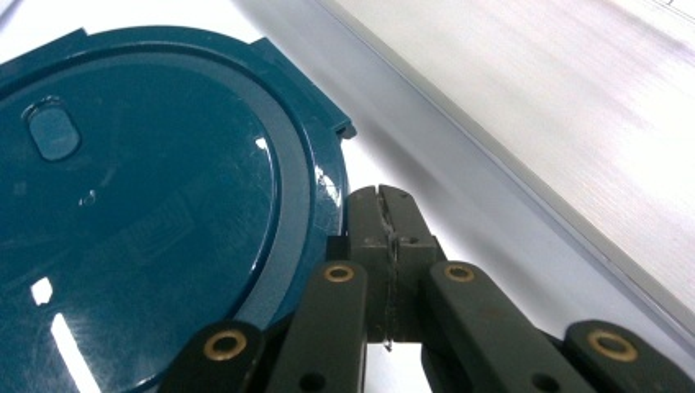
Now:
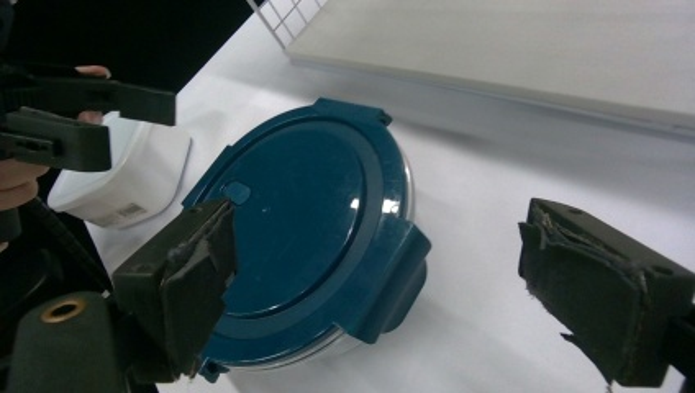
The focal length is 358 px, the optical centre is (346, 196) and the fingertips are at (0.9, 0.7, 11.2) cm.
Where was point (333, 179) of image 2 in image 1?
[225, 206]
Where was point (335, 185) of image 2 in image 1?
[223, 221]
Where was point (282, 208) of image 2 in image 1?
[120, 205]
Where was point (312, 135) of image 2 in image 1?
[223, 96]
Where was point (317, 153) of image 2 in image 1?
[218, 135]
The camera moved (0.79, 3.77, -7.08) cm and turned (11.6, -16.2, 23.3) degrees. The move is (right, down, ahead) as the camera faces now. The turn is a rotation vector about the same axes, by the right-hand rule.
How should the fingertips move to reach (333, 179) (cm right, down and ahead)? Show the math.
In image 1: (225, 206)
Lens distortion: small
With the camera's turn undone = (225, 206) rotated by (-11.6, 16.2, -23.3) degrees = (354, 303)
Shift in y = 303 − 179 = 124 px
Pixels from centre = 303 − 196 = 107 px
Depth = (focal length × move down − pixels from centre × move ahead) ÷ shift = (358 × 3.77 − 107 × (-7.08)) ÷ 124 = (1349.66 − (-757.56)) ÷ 124 = 2107.22 ÷ 124 = 17.0 cm
Right of the camera = (x − centre x) × depth ÷ focal length = (333 − 346) × 17.0 ÷ 358 = -0.6 cm
Down from the camera = (y − centre y) × depth ÷ focal length = (179 − 196) × 17.0 ÷ 358 = -0.8 cm
From the fingertips = (right, down, depth) − fingertips = (-0.6, -0.8, 17.0) − (0.9, 0.7, 11.2) = (-1.5, -1.5, 5.8) cm
Between the fingers? no
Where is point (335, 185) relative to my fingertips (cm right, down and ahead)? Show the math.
In image 1: (223, 221)
Lens distortion: small
With the camera's turn undone = (223, 221) rotated by (-11.6, 16.2, -23.3) degrees = (358, 318)
Shift in y = 318 − 185 = 133 px
Pixels from centre = 318 − 196 = 122 px
Depth = (focal length × move down − pixels from centre × move ahead) ÷ shift = (358 × 3.77 − 122 × (-7.08)) ÷ 133 = (1349.66 − (-863.76)) ÷ 133 = 2213.42 ÷ 133 = 16.6 cm
Right of the camera = (x − centre x) × depth ÷ focal length = (335 − 346) × 16.6 ÷ 358 = -0.5 cm
Down from the camera = (y − centre y) × depth ÷ focal length = (185 − 196) × 16.6 ÷ 358 = -0.5 cm
From the fingertips = (right, down, depth) − fingertips = (-0.5, -0.5, 16.6) − (0.9, 0.7, 11.2) = (-1.4, -1.2, 5.4) cm
Between the fingers? no
